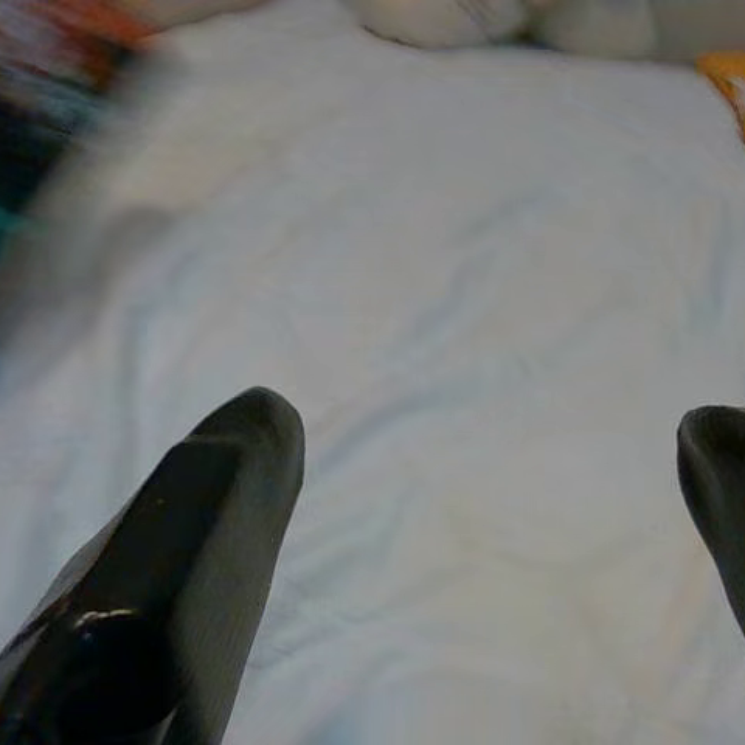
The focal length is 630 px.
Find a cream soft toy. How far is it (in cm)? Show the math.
Location: (581, 27)
Edge pixels: (368, 28), (654, 28)
Span in the image = 654 − 368 = 286 px
Real span ≈ 44.4 cm
Depth = focal length × real span / span in the image = 630 × 44.4 / 286 = 97.8 cm
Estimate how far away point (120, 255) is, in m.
0.38
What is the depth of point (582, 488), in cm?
27.0
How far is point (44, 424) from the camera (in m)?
0.27
